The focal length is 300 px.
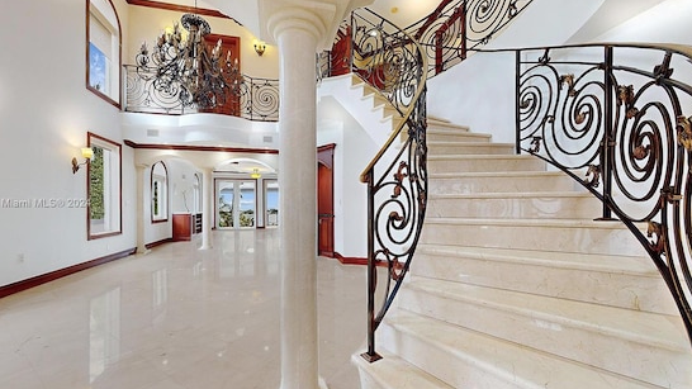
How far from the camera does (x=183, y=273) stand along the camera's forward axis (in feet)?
16.0

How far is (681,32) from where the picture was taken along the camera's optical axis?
2022 millimetres

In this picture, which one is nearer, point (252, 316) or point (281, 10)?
point (281, 10)

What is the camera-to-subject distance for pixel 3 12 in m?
3.62

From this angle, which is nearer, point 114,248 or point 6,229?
point 6,229

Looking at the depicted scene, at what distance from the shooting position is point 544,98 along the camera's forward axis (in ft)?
10.6

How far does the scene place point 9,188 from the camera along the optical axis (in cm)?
360

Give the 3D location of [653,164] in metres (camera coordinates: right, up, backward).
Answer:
(1.36, 0.13, -1.41)

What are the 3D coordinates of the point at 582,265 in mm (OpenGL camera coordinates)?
(1196, -363, -1585)

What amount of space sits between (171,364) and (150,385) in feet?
0.82

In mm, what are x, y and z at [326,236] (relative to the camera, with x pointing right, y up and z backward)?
(-440, -908, -6532)

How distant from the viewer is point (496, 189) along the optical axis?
2604 mm

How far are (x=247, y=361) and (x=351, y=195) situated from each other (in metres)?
3.93

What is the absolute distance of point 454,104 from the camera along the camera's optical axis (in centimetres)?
448

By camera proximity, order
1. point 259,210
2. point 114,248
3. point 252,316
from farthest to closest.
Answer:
point 259,210 → point 114,248 → point 252,316

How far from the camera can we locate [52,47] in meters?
4.41

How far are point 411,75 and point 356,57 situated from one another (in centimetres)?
200

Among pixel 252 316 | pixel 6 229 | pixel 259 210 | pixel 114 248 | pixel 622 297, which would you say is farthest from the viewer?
pixel 259 210

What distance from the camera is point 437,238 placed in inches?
88.6

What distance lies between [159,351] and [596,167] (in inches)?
131

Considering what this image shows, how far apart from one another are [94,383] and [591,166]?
3432 mm

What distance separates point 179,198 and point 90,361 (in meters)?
8.83

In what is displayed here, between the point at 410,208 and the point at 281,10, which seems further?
the point at 410,208
